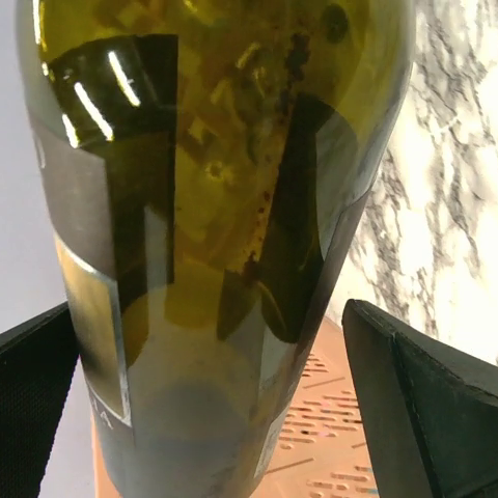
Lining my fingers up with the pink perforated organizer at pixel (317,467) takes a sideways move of 6.6cm right.
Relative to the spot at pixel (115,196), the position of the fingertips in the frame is lower.
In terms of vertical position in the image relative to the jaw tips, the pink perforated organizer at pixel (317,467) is further down.
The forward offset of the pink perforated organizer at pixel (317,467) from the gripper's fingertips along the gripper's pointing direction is 0.7cm.
